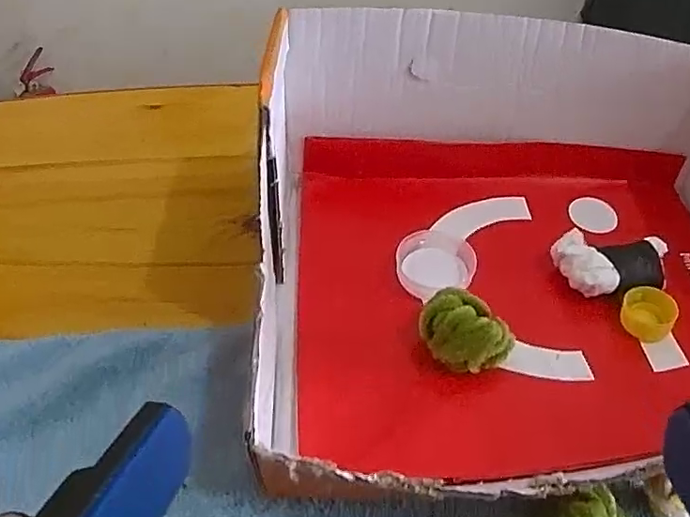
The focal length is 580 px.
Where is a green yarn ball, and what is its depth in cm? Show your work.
Location: (463, 334)
Endpoints: (430, 298), (493, 367)
Span in pixels = sqrt((493 - 430)^2 + (367 - 298)^2) = 93 px
True span ≈ 4.1 cm
Distance from the camera = focal length * true span / span in pixels = 580 * 4.1 / 93 = 25.6 cm
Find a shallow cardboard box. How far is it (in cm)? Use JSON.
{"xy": [432, 75], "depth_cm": 31.9}
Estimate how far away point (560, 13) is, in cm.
136.3
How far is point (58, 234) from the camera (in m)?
0.296
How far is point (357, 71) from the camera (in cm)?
30.9
